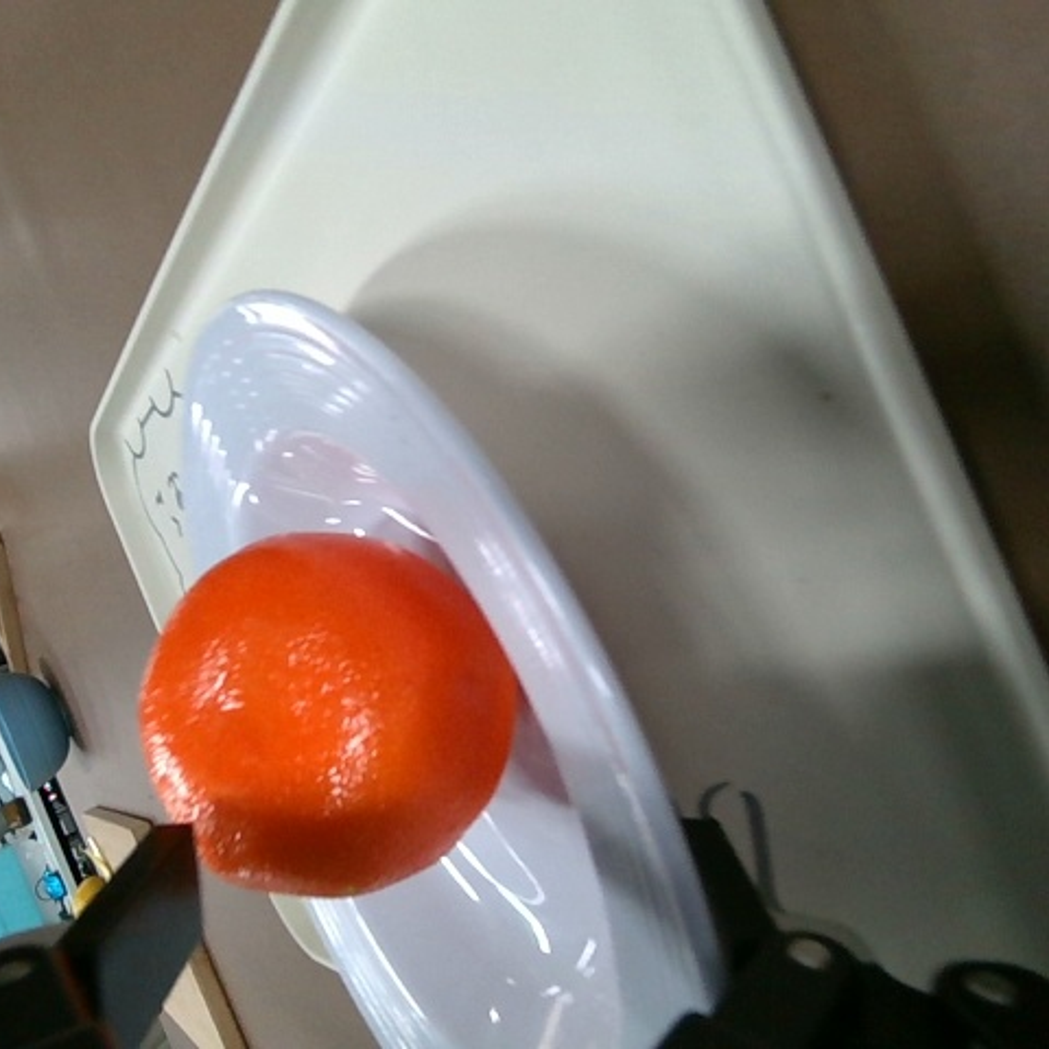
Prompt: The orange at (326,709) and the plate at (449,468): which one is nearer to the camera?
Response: The plate.

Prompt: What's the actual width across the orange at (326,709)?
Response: 7.4 cm.

